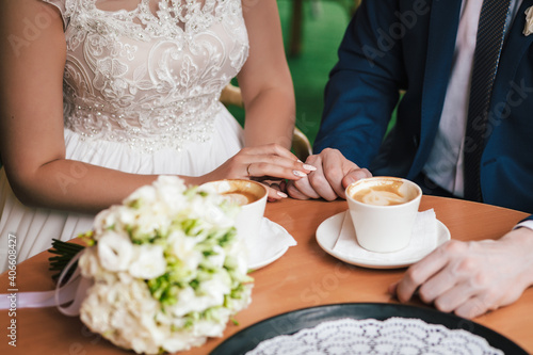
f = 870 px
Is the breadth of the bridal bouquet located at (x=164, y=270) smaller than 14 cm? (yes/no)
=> no
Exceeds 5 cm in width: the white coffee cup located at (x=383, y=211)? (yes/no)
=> yes
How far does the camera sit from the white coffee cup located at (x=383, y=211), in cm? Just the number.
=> 102.5
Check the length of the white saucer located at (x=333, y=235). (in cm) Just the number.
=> 16.8
